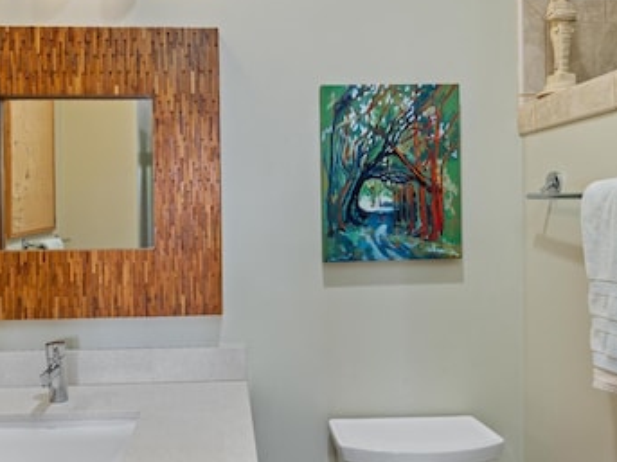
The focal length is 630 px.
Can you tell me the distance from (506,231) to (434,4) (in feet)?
2.23

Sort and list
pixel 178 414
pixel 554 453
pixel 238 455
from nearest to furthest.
pixel 238 455 → pixel 178 414 → pixel 554 453

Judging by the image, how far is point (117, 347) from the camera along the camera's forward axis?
1724 mm

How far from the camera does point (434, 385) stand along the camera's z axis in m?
1.86

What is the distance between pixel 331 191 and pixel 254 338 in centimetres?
47

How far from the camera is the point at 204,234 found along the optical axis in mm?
1702

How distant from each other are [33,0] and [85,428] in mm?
1151

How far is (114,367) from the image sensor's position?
67.3 inches

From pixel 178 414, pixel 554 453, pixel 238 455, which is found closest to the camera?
pixel 238 455

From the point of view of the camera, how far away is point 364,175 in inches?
70.5

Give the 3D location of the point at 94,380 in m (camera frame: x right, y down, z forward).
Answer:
(-0.59, 0.41, 1.70)

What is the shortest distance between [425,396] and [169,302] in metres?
0.78

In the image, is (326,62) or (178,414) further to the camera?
(326,62)

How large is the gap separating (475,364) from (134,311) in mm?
982

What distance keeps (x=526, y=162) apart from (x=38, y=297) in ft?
4.62

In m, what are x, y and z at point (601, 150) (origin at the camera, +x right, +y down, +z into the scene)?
(0.66, -0.18, 1.48)

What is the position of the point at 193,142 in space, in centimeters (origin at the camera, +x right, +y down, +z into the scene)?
(-31, -24, 169)

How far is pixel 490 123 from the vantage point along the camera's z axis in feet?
6.11

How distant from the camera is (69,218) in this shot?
1.66 meters

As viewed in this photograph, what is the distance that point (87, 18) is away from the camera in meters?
1.69

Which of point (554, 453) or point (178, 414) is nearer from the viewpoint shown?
point (178, 414)

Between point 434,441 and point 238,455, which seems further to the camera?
point 434,441

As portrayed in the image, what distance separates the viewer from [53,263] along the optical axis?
1.65 m
